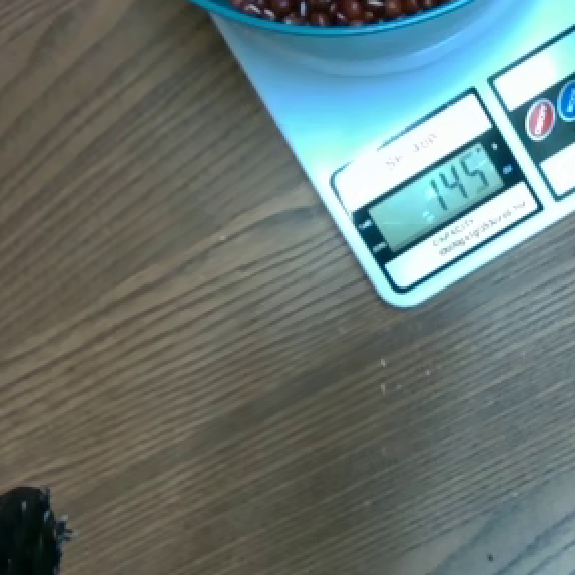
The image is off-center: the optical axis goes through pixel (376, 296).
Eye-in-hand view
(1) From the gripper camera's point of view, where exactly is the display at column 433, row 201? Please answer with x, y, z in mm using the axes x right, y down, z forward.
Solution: 23, -38, 259
